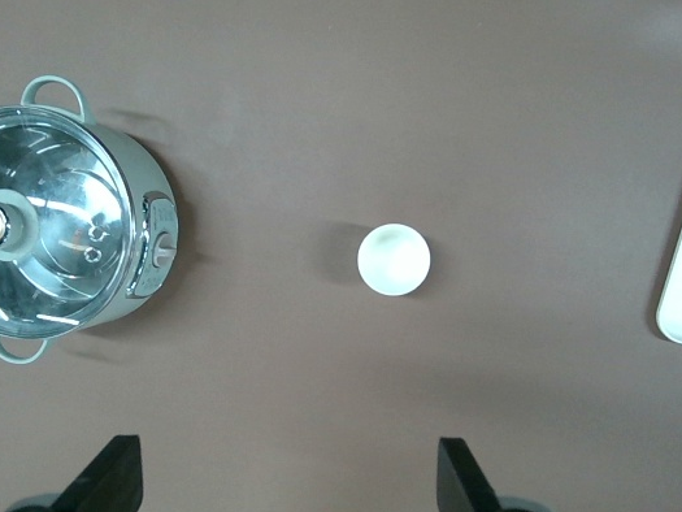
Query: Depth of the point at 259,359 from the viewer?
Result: Approximately 64.2 cm.
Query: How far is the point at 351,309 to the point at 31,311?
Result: Approximately 36.3 cm.
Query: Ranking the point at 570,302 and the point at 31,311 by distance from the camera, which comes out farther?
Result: The point at 570,302.
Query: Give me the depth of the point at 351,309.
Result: Approximately 63.2 cm.
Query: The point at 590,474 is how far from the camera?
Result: Approximately 63.0 cm.
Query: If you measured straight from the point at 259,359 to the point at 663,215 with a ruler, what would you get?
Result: Approximately 52.0 cm.
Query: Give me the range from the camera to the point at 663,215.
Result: Approximately 60.8 cm.
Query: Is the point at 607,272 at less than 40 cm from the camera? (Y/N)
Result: N.
